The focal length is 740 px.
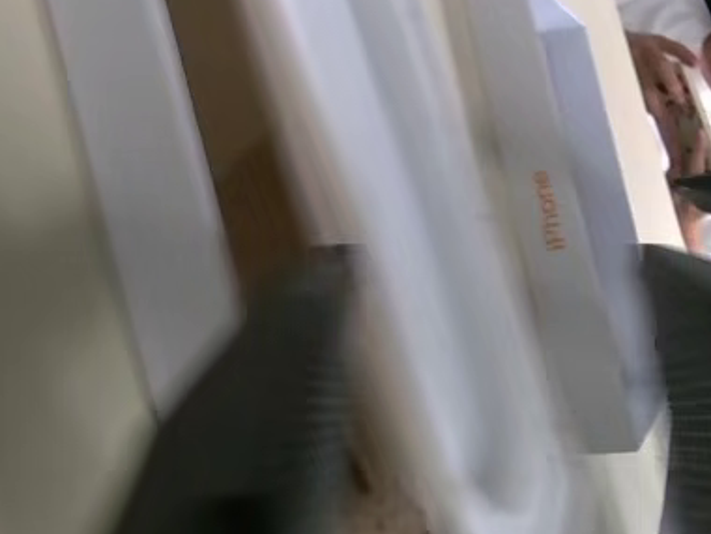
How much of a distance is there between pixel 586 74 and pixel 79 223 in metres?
0.292

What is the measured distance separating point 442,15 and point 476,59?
0.031m

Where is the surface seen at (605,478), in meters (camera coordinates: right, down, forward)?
(0.108, 0.091, 0.318)

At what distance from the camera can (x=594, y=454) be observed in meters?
0.307

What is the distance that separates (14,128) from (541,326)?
23.0 centimetres

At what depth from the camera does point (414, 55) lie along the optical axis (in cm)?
22.1

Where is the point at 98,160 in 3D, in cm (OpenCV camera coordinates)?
(-4.0, -1.7, 11.7)

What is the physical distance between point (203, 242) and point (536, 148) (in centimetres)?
21.1

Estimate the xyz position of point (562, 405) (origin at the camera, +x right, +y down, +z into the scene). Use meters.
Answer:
(0.082, 0.055, 0.291)

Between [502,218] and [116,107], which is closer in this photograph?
[116,107]

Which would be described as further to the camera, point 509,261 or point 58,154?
point 509,261

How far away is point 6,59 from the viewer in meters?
0.108

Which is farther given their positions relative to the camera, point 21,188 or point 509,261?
point 509,261

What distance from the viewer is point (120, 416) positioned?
113 mm

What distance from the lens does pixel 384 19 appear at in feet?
0.658

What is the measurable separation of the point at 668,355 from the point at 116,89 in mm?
93

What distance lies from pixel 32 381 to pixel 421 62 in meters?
0.160

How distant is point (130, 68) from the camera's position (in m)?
0.124

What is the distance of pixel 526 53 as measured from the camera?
29.8cm

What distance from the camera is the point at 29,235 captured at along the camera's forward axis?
106mm

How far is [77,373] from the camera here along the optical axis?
108 millimetres
